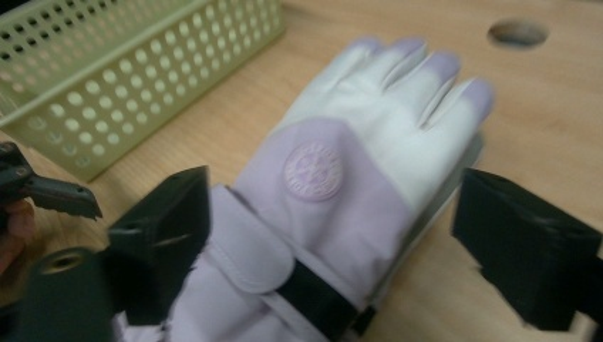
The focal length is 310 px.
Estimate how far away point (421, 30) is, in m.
0.326
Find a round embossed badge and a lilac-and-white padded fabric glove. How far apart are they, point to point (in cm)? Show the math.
Round embossed badge: pixel (313, 164), depth ~ 14.7 cm
Lilac-and-white padded fabric glove: pixel (317, 211), depth ~ 14.2 cm
Difference across the image ~ 2.2 cm
Depth difference = 14.7 - 14.2 = 0.5 cm
Total distance = sqrt(difference across the image**2 + depth difference**2) = sqrt(2.2**2 + 0.5**2) = 2.3 cm
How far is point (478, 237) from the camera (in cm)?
8.1
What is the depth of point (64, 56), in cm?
37.4
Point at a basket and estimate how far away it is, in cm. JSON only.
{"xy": [110, 61], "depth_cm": 23.5}
